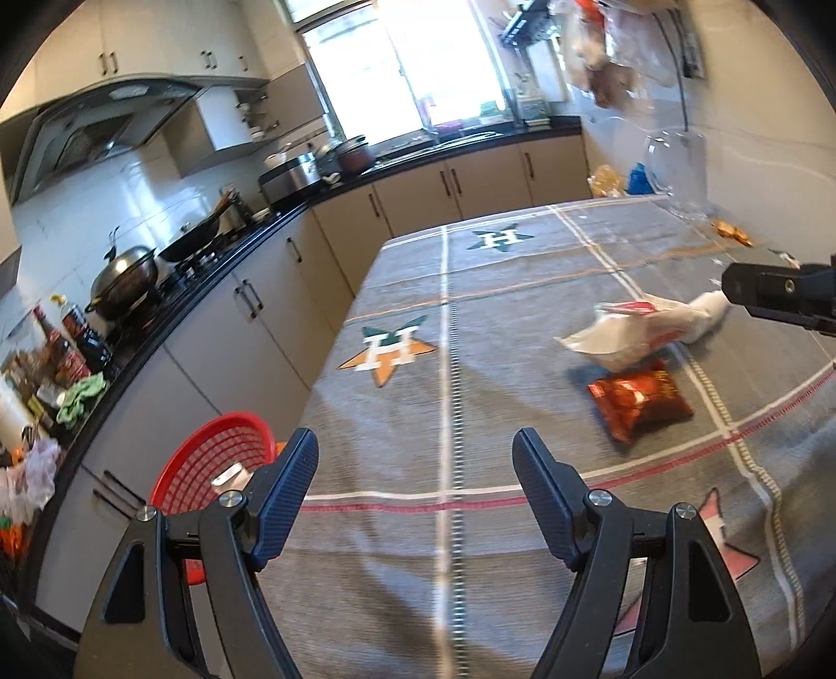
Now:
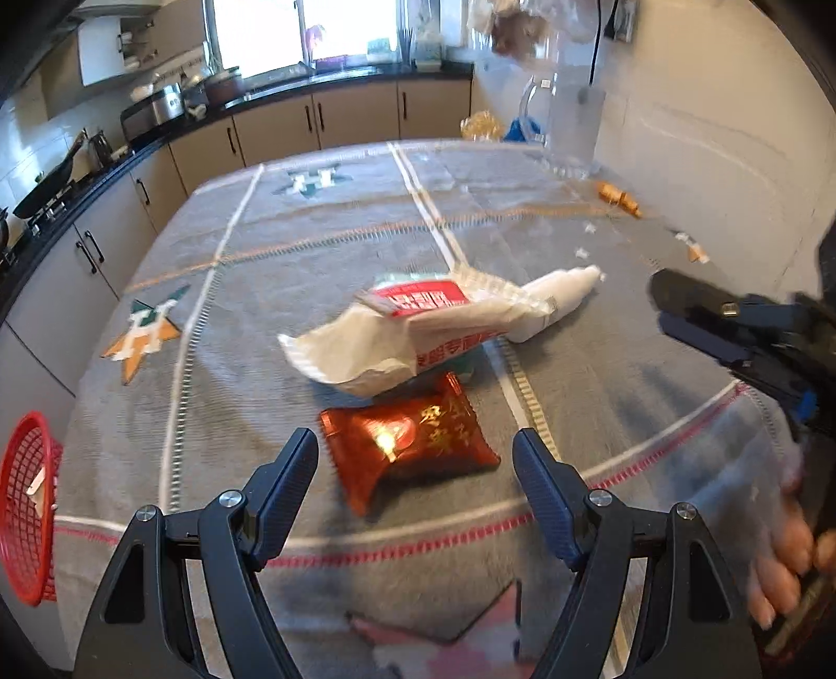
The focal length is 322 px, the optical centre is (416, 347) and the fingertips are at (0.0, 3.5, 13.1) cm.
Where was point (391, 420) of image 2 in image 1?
[639, 381]
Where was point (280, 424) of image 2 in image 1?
[551, 401]
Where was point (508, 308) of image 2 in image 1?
[688, 314]
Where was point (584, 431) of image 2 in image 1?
[739, 395]
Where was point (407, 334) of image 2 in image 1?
[645, 326]
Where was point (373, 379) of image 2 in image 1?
[630, 353]
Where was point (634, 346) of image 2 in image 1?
[761, 341]
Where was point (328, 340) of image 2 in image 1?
[592, 336]
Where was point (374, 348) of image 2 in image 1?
[628, 335]
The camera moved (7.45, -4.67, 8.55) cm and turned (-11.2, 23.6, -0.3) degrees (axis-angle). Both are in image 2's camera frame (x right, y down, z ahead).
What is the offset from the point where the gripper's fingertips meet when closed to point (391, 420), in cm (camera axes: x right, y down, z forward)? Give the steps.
In image 1: (639, 381)
Lens distortion: too large to triangulate
Estimated depth ≈ 13.0 cm
Right of the camera = (x - centre x) × depth / focal length = (391 - 416) × 13.0 / 322 = -1.0 cm
Down from the camera = (y - centre y) × depth / focal length = (420 - 347) × 13.0 / 322 = 2.9 cm
From the fingertips = (right, down, depth) - fingertips = (-1.0, 2.9, 13.0) - (0.0, 3.5, 13.1) = (-1.0, -0.6, -0.1) cm
Is that point where the fingertips would close? yes
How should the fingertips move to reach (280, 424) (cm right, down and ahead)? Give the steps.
In image 1: (551, 401)
Lens distortion: too large to triangulate
Estimated depth ≈ 15.9 cm
Right of the camera ≈ -7.3 cm
Down from the camera ≈ 4.2 cm
From the fingertips = (right, down, depth) - fingertips = (-7.3, 4.2, 15.9) - (0.0, 3.5, 13.1) = (-7.3, 0.7, 2.8) cm
Is that point where the fingertips would close? no
